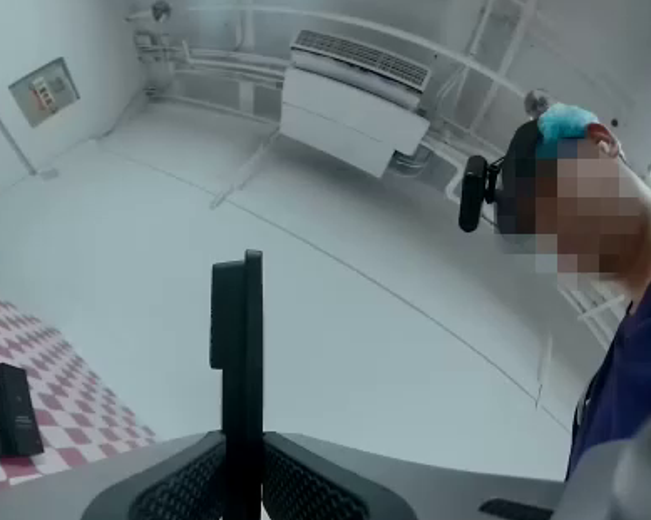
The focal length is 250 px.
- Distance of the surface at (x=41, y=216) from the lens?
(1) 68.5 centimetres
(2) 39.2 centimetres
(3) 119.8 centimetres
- 3
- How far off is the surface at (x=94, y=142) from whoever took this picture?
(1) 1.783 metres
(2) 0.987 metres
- 1
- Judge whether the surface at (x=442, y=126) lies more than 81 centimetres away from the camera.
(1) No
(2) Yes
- 2
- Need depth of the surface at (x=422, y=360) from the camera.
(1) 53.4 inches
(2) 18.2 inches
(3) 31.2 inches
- 1
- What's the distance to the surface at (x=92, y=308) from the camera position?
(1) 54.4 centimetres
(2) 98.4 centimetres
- 2
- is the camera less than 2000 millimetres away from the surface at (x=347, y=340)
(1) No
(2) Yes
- 2
